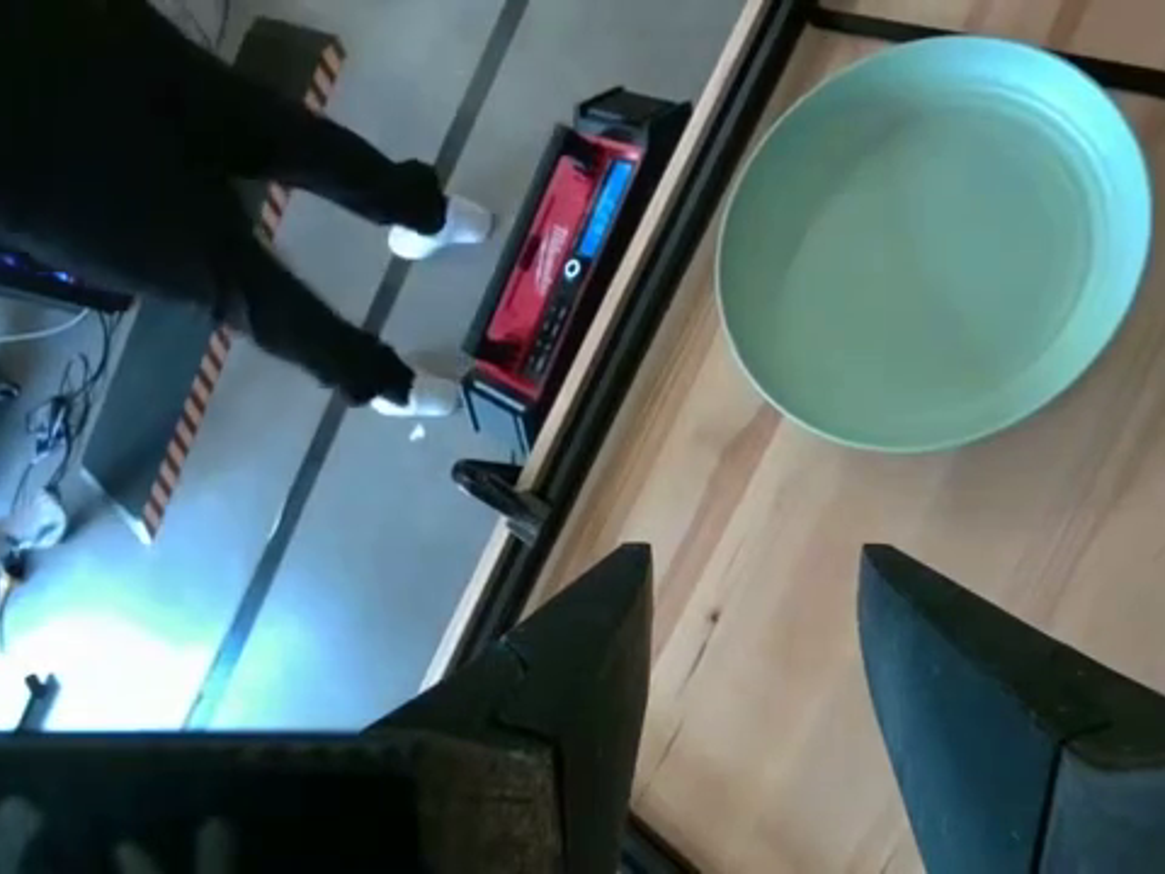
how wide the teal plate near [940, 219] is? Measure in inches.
7.7 inches
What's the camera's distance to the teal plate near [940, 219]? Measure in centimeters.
39.0 centimeters
